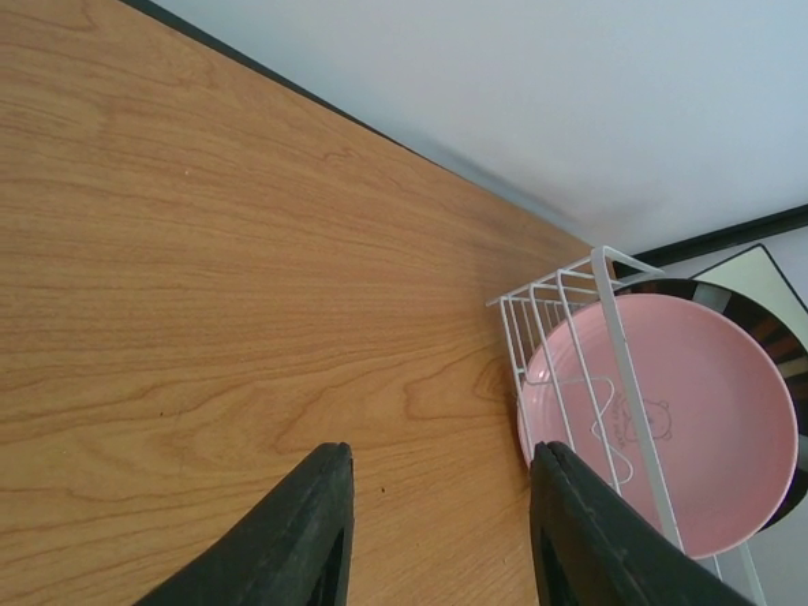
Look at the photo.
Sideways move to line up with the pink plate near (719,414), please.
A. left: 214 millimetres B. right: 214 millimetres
B. right: 214 millimetres
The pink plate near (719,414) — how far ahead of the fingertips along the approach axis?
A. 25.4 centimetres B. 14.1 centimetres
A. 25.4 centimetres
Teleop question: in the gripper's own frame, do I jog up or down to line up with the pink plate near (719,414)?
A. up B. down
B. down
